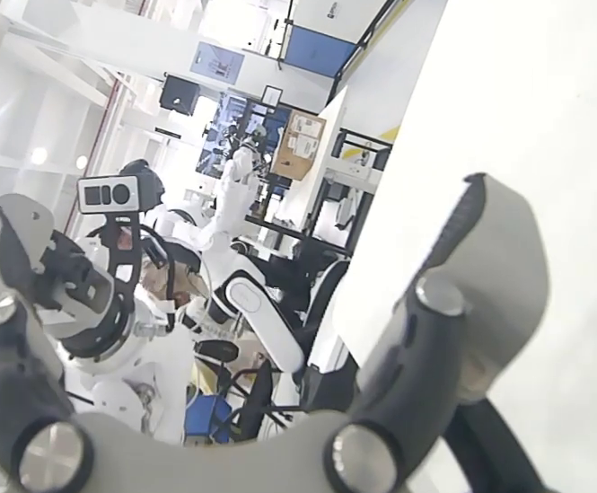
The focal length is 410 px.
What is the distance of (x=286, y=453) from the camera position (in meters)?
0.07

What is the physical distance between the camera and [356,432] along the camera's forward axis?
69mm

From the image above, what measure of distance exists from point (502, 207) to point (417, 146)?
0.46 metres

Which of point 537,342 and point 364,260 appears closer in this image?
point 537,342

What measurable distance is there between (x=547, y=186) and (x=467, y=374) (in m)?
0.25

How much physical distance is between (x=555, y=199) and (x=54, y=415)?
11.87 inches

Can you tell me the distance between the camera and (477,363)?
0.293 ft

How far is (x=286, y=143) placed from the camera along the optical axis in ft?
5.03

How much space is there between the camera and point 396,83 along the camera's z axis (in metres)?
2.94

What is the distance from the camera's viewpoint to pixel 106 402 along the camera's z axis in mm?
362

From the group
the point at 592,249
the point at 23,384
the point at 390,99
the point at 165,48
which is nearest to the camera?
the point at 23,384

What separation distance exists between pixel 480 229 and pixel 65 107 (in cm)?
529.5

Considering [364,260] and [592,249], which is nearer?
[592,249]

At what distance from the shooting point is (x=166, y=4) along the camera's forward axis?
457.4 cm

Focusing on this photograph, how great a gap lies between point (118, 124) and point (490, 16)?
17.548 feet

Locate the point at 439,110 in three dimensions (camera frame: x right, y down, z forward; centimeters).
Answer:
(16.6, -16.7, 48.5)

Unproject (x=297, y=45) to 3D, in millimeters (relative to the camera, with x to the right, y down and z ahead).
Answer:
(-19, -2377, 4382)

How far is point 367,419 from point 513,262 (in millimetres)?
44

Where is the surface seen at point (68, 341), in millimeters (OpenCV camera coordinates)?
(-183, 73, 309)

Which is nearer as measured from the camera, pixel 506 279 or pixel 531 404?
pixel 506 279

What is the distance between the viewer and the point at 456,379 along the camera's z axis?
82 millimetres

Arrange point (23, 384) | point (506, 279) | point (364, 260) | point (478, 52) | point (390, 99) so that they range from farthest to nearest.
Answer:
1. point (390, 99)
2. point (364, 260)
3. point (478, 52)
4. point (506, 279)
5. point (23, 384)

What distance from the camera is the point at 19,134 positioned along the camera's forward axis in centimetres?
372.6
